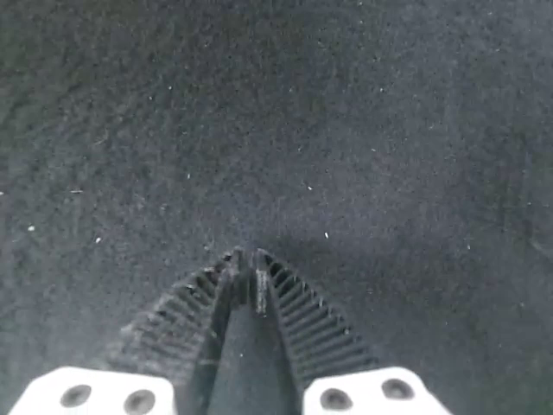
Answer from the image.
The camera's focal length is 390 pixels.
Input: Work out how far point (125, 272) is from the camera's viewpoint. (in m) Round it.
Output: 0.13 meters.
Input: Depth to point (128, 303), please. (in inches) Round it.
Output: It's 5 inches away.
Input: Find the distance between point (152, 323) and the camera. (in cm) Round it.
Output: Roughly 9 centimeters.
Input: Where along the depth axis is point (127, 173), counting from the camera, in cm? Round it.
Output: About 13 centimeters.
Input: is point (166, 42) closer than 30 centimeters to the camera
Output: Yes.
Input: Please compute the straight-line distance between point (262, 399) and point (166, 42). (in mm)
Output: I get 128 millimeters.
